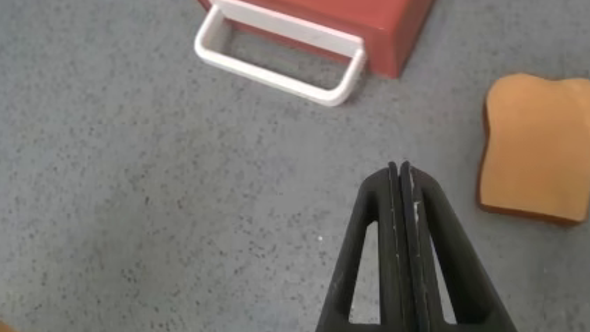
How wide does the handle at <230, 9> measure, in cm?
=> Probably around 5.8 centimetres.
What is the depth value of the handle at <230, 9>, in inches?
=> Approximately 15.4 inches.
